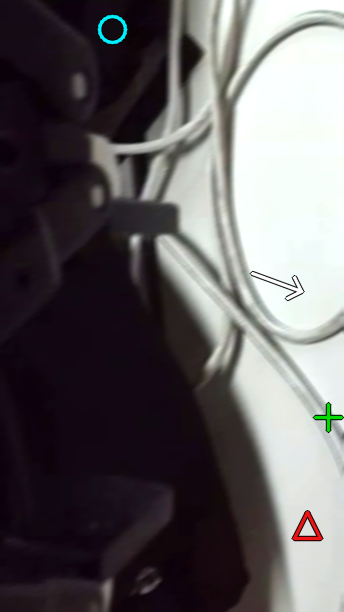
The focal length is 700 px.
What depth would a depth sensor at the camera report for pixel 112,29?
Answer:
54.6 centimeters.
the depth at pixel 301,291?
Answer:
46.9 centimeters.
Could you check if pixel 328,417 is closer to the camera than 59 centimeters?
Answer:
Yes.
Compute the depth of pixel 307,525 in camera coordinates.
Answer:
46.5 centimeters.
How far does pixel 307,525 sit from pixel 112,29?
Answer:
39.8 centimeters.
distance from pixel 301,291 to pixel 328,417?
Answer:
8.4 centimeters.
